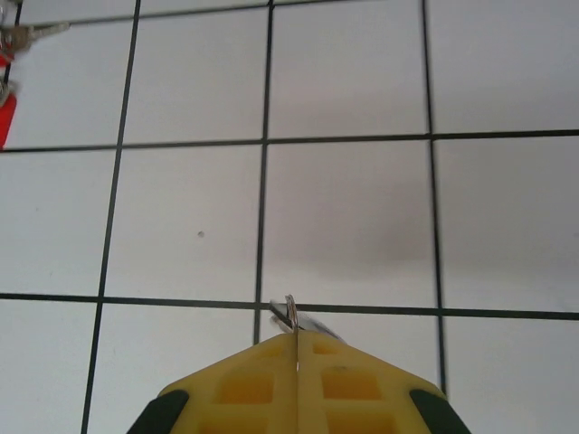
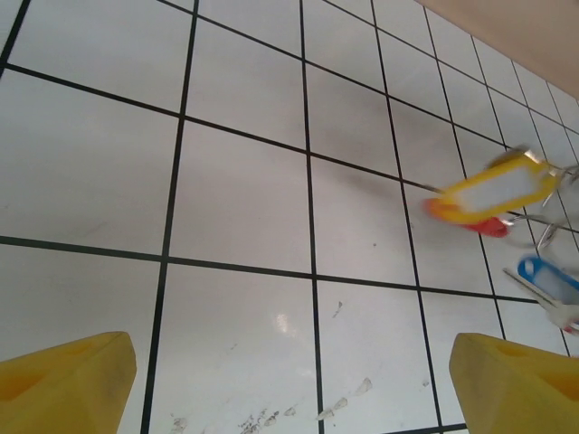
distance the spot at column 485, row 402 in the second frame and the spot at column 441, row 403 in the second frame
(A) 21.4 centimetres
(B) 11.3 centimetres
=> (A)
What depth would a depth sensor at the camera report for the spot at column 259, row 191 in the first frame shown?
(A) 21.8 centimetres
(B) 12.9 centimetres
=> (A)
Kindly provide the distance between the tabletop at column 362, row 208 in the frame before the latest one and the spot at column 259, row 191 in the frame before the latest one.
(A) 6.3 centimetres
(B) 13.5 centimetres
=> (A)
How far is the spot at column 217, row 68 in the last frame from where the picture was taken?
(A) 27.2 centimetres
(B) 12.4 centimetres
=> (A)
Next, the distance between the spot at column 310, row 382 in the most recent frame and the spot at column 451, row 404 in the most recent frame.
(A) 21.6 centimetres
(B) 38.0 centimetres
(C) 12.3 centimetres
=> (C)
